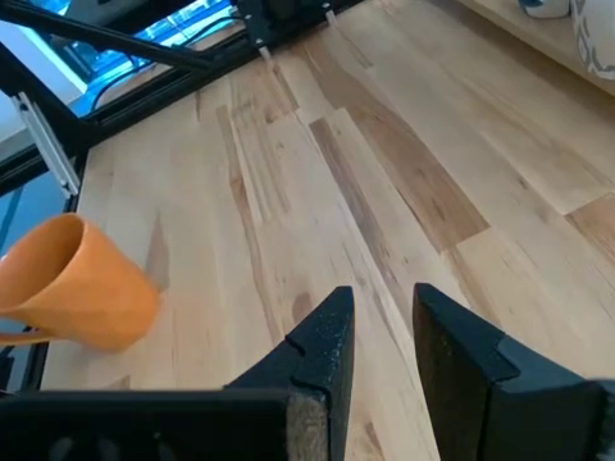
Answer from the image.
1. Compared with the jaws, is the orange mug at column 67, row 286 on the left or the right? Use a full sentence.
Relative to my fingers, the orange mug at column 67, row 286 is on my left.
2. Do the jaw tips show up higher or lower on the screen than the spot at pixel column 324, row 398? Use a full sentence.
In the picture, the jaw tips appear higher than the spot at pixel column 324, row 398.
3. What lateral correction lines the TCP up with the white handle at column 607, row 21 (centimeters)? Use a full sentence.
To be in line with the white handle at column 607, row 21, the fingertips should slide 14.6 centimeters right.
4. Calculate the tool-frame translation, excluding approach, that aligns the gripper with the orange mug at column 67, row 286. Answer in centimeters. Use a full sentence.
The in-plane displacement from the gripper axis to the orange mug at column 67, row 286 amounts to 20.6 centimeters left and 8.3 centimeters down.
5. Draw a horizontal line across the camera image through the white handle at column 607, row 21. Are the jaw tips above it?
No.
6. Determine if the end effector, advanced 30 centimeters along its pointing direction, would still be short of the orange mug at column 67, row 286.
No
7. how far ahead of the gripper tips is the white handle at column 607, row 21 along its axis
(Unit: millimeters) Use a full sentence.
Counting only the direction the gripper points, the white handle at column 607, row 21 is ahead of the jaw tips by 178 millimeters.
